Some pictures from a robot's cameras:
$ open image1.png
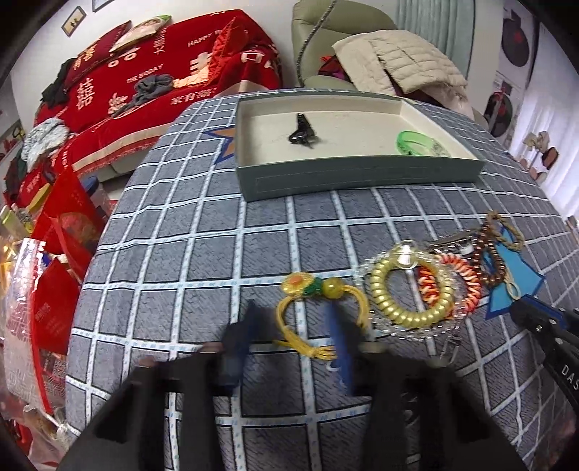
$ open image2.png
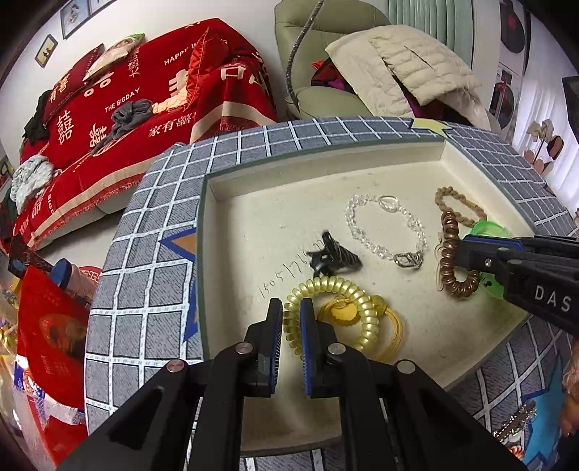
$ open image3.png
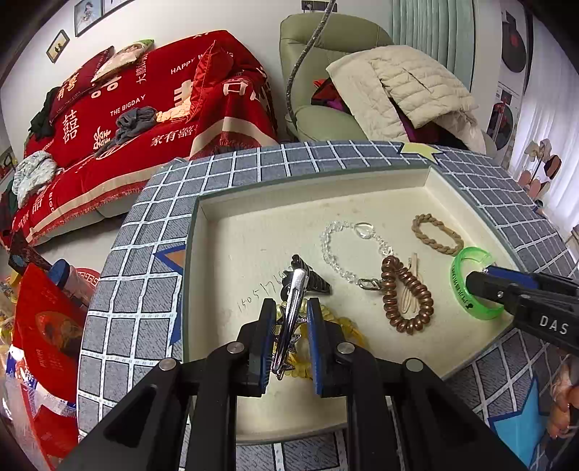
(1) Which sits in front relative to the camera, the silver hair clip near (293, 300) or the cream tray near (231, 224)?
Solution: The silver hair clip.
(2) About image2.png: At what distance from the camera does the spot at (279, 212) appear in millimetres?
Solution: 194 mm.
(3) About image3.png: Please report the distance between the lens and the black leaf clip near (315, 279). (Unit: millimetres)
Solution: 161 mm.
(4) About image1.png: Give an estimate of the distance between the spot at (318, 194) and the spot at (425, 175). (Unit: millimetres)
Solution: 117 mm.
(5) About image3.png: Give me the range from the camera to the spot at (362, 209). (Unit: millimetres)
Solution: 232 mm.
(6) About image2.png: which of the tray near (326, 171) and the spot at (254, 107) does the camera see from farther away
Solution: The spot at (254, 107).
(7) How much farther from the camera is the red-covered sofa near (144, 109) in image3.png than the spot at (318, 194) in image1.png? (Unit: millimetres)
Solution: 709 mm.
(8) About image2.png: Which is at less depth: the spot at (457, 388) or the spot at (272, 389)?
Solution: The spot at (272, 389).
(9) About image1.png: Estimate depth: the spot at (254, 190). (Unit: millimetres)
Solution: 176 mm.
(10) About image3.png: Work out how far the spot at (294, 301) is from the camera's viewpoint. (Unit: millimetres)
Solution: 120 mm.
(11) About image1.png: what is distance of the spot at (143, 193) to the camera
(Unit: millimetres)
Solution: 203 mm.
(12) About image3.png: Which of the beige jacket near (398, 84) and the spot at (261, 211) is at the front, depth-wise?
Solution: The spot at (261, 211).
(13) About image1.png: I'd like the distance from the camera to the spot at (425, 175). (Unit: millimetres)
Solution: 191 mm.
